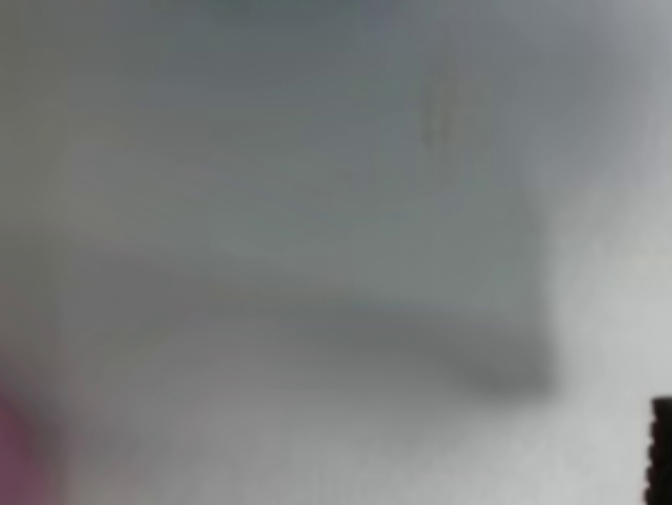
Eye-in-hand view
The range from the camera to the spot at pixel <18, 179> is 5 inches.
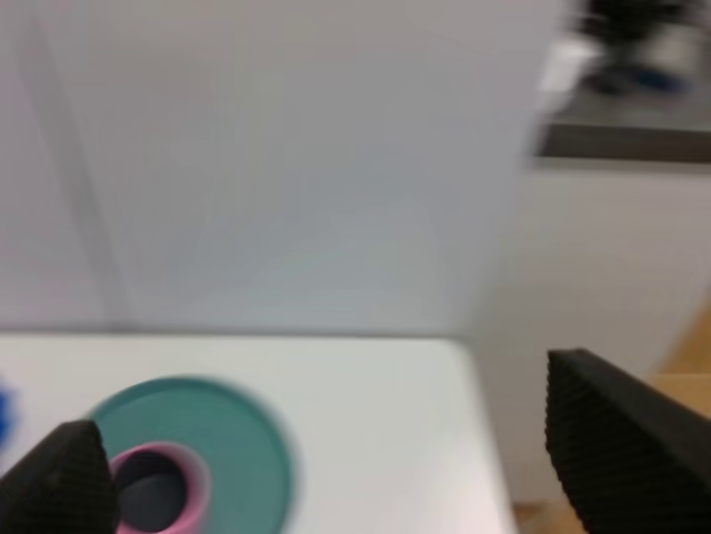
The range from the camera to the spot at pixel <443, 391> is 28 inches.
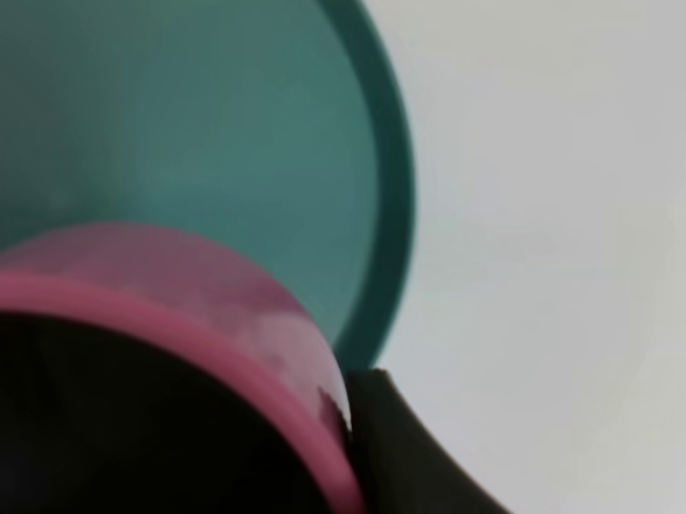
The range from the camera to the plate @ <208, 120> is 8 inches.
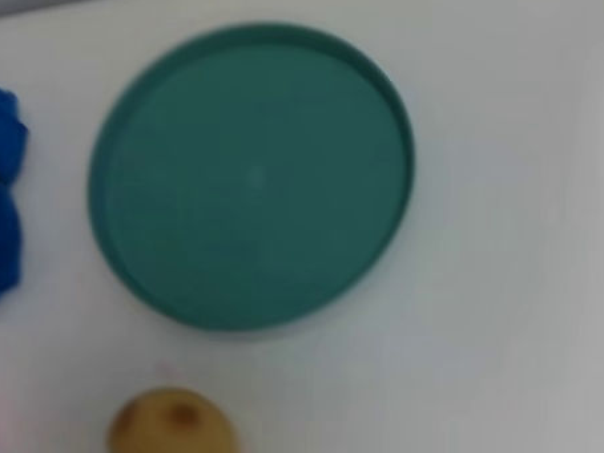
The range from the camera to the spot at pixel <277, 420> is 18 inches.
